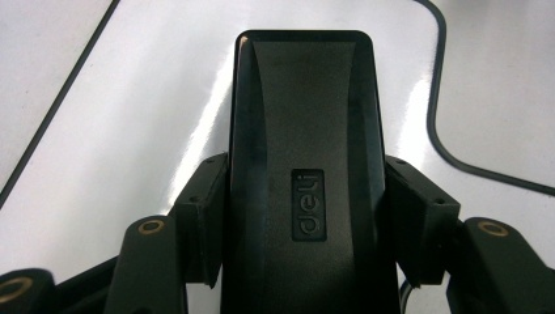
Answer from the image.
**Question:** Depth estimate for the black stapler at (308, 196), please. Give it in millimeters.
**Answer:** Roughly 77 mm.

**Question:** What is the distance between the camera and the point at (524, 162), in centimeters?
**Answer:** It's about 12.0 cm away.

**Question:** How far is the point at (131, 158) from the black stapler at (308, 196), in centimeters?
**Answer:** Roughly 8.3 cm.

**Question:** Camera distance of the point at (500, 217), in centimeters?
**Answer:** Roughly 11.0 cm from the viewpoint.

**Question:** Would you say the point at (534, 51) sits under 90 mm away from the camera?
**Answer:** Nope

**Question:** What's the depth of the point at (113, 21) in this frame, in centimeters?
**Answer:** It's roughly 14.0 cm from the lens.

